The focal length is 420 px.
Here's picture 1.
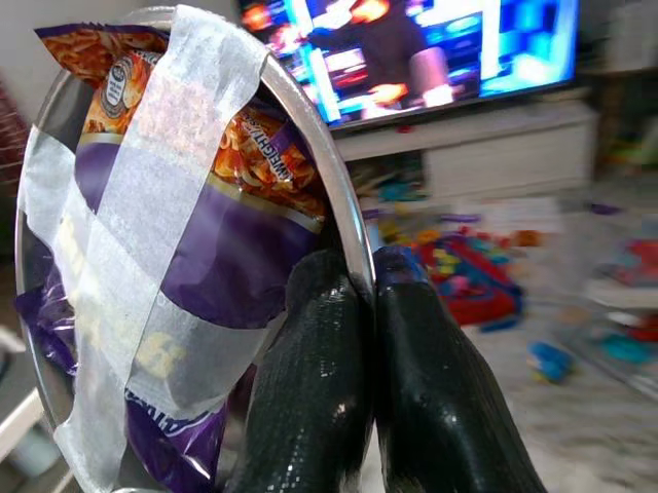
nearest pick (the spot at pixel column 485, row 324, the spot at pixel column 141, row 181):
The spot at pixel column 141, row 181.
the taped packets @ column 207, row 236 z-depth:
0.11 m.
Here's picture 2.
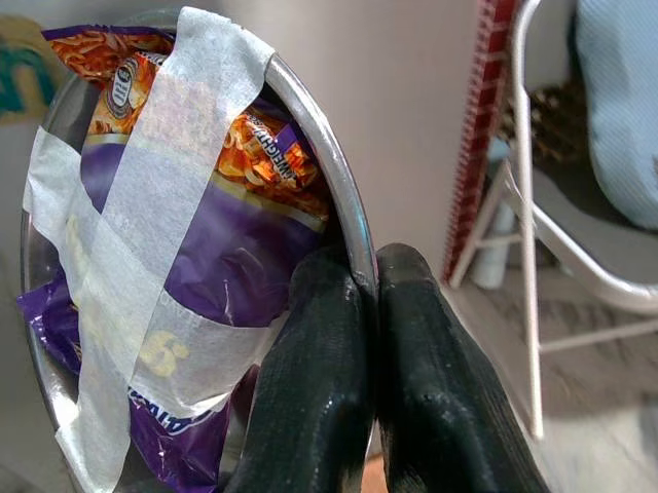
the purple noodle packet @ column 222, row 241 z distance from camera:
0.10 m.
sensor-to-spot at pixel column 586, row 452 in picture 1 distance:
0.78 m.
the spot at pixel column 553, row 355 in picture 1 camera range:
0.92 m.
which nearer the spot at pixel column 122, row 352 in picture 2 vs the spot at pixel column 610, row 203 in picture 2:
The spot at pixel column 122, row 352 in picture 2.
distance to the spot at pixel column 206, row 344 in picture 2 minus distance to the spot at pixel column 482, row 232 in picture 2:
-0.77 m.
